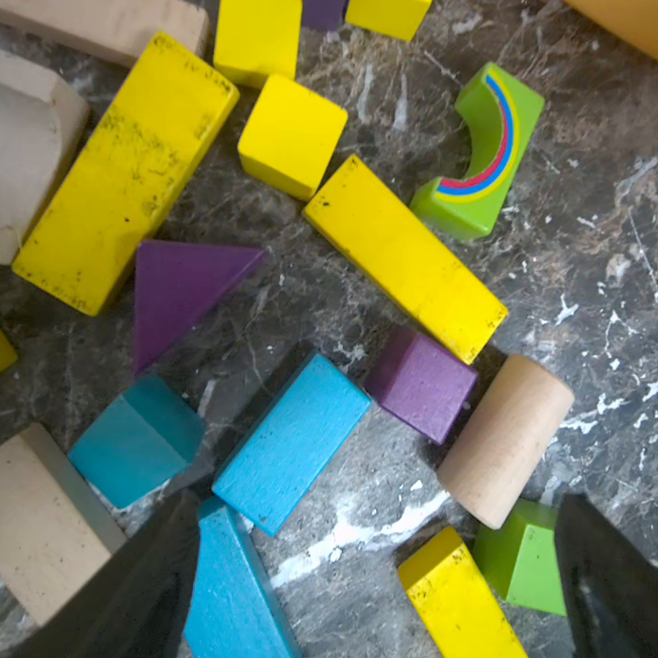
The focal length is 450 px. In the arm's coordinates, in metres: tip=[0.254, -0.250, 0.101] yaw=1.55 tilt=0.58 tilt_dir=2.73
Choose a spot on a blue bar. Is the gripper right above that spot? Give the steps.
Blue bar: pixel (229, 592)
Spot straight below the gripper: (328, 419)
Offset right in the picture ≈ -0.035 m
Offset up in the picture ≈ -0.056 m
Picture right, in the arm's axes = (cos(yaw), sin(yaw)) = (cos(1.55), sin(1.55)) = (0.021, 1.000)
Picture up, in the arm's axes = (-sin(yaw), cos(yaw)) = (-1.000, 0.021)
Move = offset right · picture right + offset up · picture up = -0.035 · (0.021, 1.000) + (-0.056) · (-1.000, 0.021) = (0.055, -0.036) m
Target = tip + move = (0.254, -0.250) + (0.055, -0.036) = (0.309, -0.286) m
Distance to move = √(0.055² + (-0.036)²) = 0.066 m
Lined up (within 0.02 m)? 0.066 ≥ 0.02, so no
